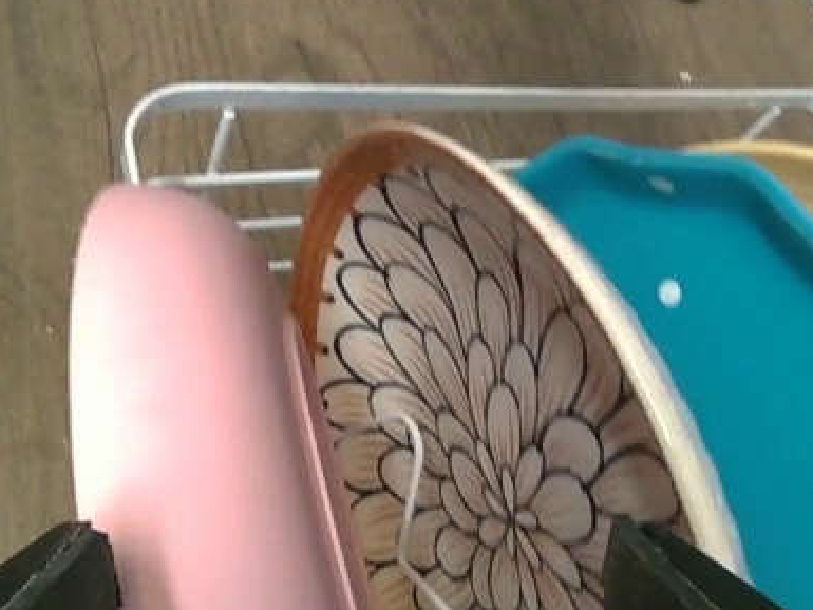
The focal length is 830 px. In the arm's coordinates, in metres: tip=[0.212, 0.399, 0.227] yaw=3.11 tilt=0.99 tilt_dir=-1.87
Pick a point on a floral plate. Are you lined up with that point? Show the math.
Floral plate: at (450, 311)
Spot straight below the gripper: (314, 588)
Offset right in the image ≈ 0.063 m
Offset up in the image ≈ 0.085 m
Image right, in the arm's axes = (cos(yaw), sin(yaw)) = (cos(3.11), sin(3.11)) = (-1.000, 0.032)
Image up, in the arm's axes = (-sin(yaw), cos(yaw)) = (-0.032, -1.000)
Move = offset right × image right + offset up × image up = 0.063 × (-1.000, 0.032) + 0.085 × (-0.032, -1.000) = (-0.066, -0.083) m
New position = tip + move = (0.212, 0.399) + (-0.066, -0.083) = (0.146, 0.316) m
Length of the move = √((-0.066)² + (-0.083)²) = 0.106 m
Lined up (within 0.02 m)? 0.106 ≥ 0.02, so no
